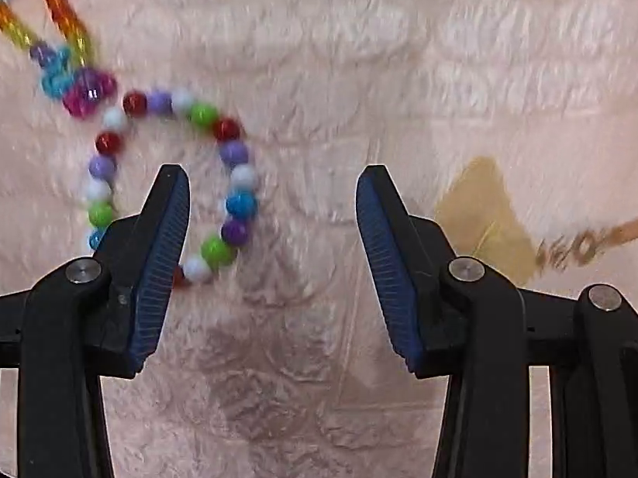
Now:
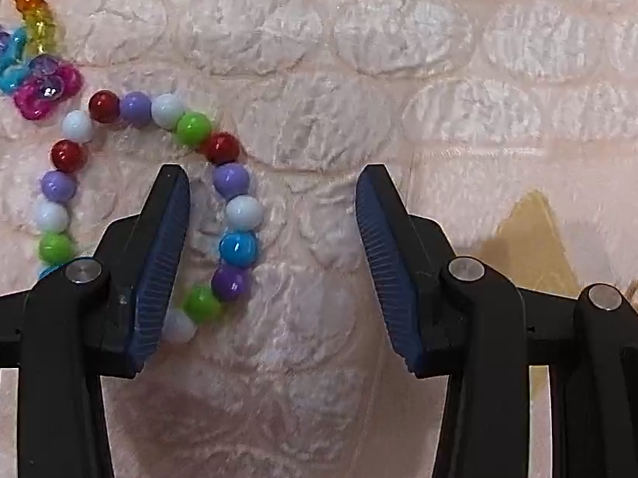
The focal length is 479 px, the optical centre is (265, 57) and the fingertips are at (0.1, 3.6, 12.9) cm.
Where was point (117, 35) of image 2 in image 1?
[142, 46]
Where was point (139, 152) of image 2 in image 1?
[163, 137]
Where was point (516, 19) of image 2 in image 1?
[466, 12]
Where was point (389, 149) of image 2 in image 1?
[358, 124]
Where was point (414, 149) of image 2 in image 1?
[378, 123]
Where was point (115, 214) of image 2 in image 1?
[142, 190]
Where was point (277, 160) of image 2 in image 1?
[270, 136]
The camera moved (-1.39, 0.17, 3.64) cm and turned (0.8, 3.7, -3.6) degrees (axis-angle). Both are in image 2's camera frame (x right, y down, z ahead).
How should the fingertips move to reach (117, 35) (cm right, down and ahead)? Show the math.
In image 1: (142, 46)
Lens distortion: small
With the camera's turn undone = (142, 46) rotated by (-0.8, -3.7, 3.6) degrees = (109, 44)
Disparity in y = 44 - 35 = 9 px, too small to triangulate
Estimated depth ≈ 14.2 cm
Right of the camera = (x - centre x) · depth / focal length = (117 - 265) · 14.2 / 479 = -4.4 cm
Down from the camera = (y - centre y) · depth / focal length = (35 - 57) · 14.2 / 479 = -0.7 cm
Offset = (right, down, depth) - fingertips = (-4.4, -0.7, 14.2) - (0.1, 3.6, 12.9) = (-4.5, -4.3, 1.3) cm
Between the fingers? no
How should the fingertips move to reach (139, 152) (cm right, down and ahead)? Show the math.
In image 1: (163, 137)
Lens distortion: too large to triangulate
Estimated depth ≈ 12.8 cm
Right of the camera = (x - centre x) · depth / focal length = (139 - 265) · 12.8 / 479 = -3.4 cm
Down from the camera = (y - centre y) · depth / focal length = (152 - 57) · 12.8 / 479 = 2.5 cm
Offset = (right, down, depth) - fingertips = (-3.4, 2.5, 12.8) - (0.1, 3.6, 12.9) = (-3.5, -1.1, -0.1) cm
Between the fingers? maybe
